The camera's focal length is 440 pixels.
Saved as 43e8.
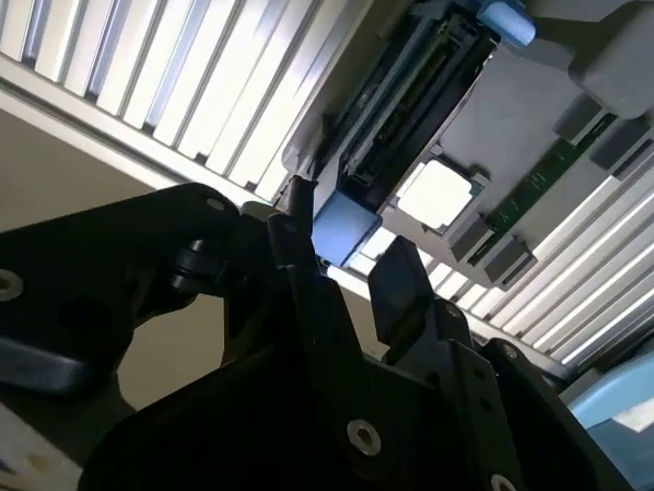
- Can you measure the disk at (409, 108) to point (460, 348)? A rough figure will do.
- approx. 8 cm
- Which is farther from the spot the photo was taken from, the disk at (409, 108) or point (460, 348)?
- the disk at (409, 108)
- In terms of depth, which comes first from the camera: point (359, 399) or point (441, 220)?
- point (359, 399)
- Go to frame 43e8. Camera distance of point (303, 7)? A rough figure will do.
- approx. 26 cm
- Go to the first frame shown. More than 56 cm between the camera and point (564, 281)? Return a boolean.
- false
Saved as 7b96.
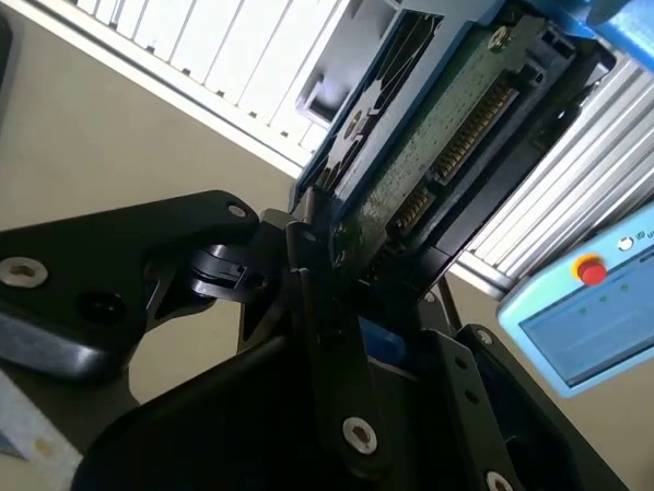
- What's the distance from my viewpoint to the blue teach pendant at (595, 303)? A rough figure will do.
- approx. 54 cm
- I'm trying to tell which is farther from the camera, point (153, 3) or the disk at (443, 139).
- point (153, 3)
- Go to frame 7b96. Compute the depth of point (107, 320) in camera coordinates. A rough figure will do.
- approx. 7 cm
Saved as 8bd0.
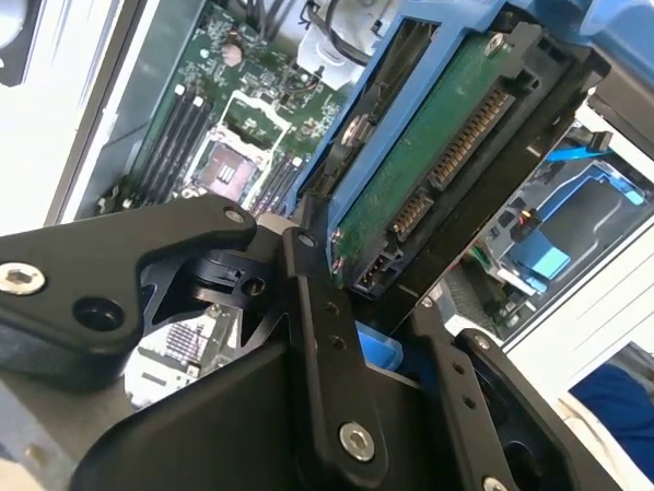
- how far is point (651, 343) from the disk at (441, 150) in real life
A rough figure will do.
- approx. 83 cm
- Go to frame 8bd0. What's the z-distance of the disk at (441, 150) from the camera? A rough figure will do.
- approx. 10 cm
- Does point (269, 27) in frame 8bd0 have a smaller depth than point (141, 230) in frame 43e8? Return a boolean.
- false
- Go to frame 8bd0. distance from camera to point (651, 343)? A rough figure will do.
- approx. 72 cm
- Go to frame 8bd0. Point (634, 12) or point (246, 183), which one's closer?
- point (634, 12)
